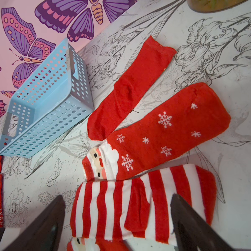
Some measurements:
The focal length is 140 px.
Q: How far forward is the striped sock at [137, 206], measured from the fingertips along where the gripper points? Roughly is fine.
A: 6 cm.
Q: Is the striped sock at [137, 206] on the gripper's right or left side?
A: Right.
